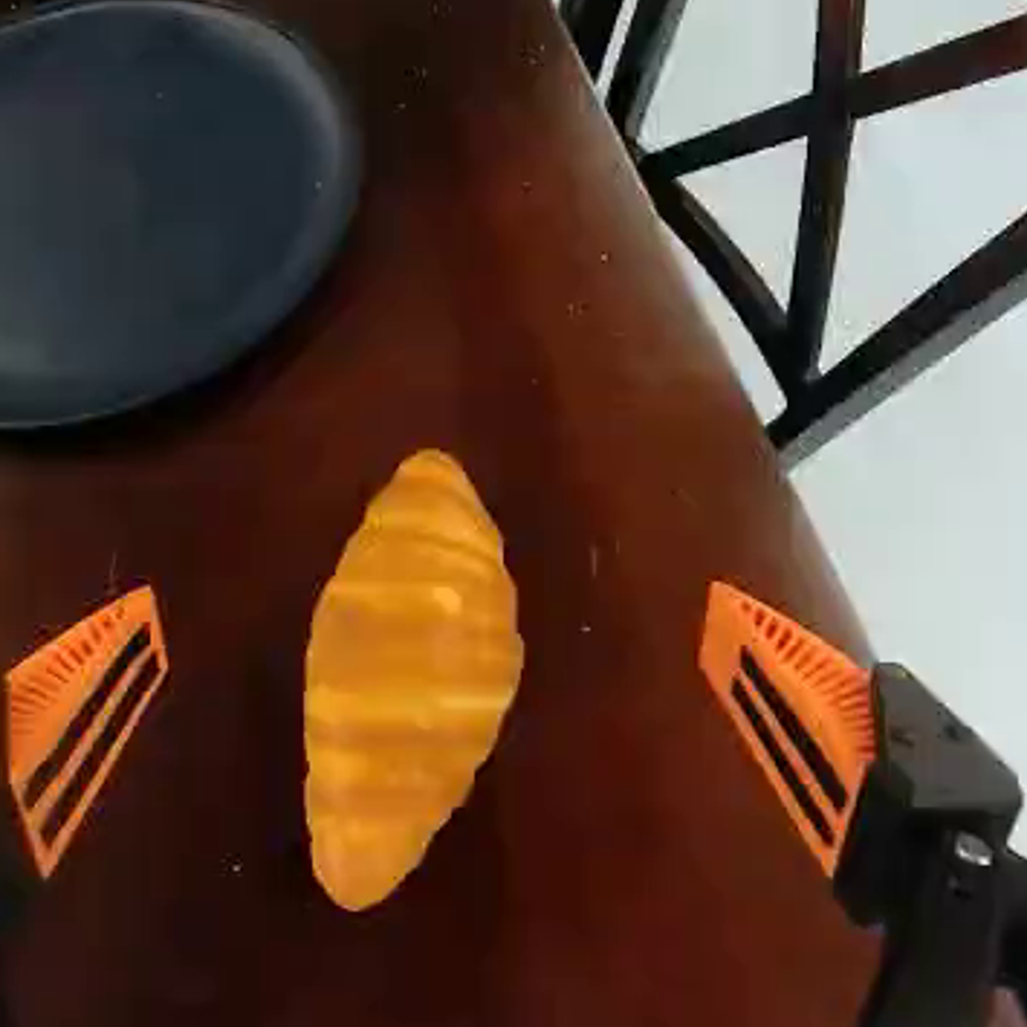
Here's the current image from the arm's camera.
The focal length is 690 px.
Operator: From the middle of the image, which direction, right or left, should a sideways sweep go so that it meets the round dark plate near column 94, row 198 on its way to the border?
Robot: Left.
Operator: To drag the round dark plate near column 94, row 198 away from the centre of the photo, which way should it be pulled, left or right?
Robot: Left.
